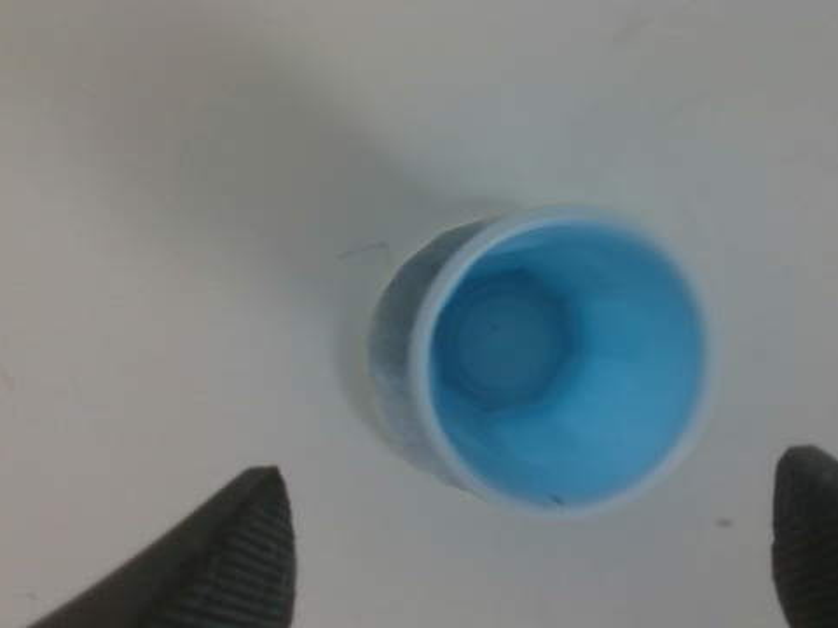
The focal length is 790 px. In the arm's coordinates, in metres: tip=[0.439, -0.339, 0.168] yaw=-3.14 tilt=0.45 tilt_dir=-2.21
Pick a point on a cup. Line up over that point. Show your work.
Cup: at (540, 342)
Spot straight below the gripper: (407, 410)
Error right in the image ~ 0.044 m
Error up in the image ~ 0.021 m
Image right, in the arm's axes = (cos(yaw), sin(yaw)) = (cos(-3.14), sin(-3.14)) = (-1.000, -0.002)
Image up, in the arm's axes = (-sin(yaw), cos(yaw)) = (0.002, -1.000)
Move = error right * image right + error up * image up = 0.044 * (-1.000, -0.002) + 0.021 * (0.002, -1.000) = (-0.044, -0.021) m
Target = tip + move = (0.439, -0.339) + (-0.044, -0.021) = (0.395, -0.360) m
Distance to move = sqrt((-0.044)**2 + (-0.021)**2) = 0.049 m
Lined up before moving (within 0.02 m)? 0.049 >= 0.02, so no
